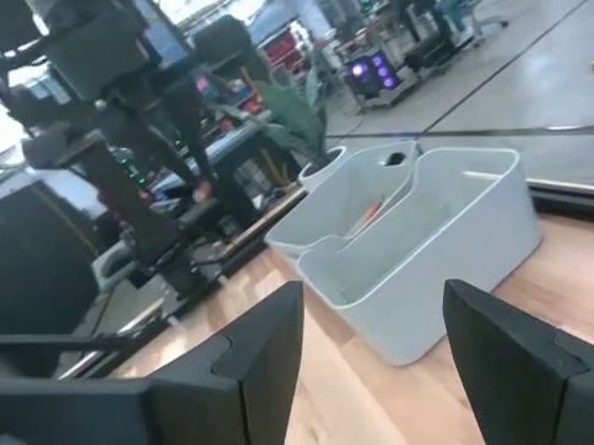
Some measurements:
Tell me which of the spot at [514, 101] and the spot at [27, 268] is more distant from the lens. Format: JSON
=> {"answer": "spot at [27, 268]"}
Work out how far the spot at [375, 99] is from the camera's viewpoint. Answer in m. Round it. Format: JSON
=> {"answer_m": 4.7}
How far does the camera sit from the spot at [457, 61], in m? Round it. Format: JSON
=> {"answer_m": 4.4}
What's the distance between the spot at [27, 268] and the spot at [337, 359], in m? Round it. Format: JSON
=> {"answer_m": 4.4}
